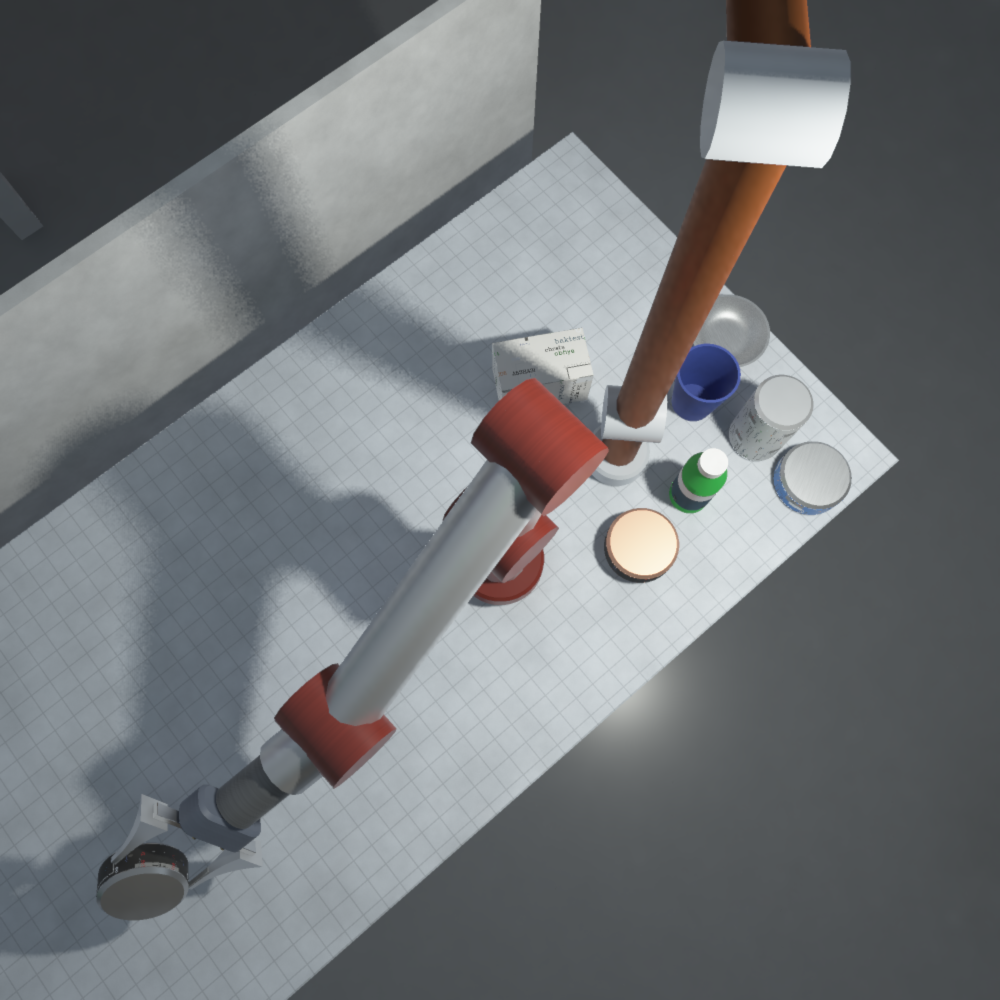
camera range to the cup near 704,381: 44 in
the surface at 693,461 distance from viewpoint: 39 in
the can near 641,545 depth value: 41 in
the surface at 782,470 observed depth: 42 in
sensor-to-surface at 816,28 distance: 80 in
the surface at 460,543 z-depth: 29 in
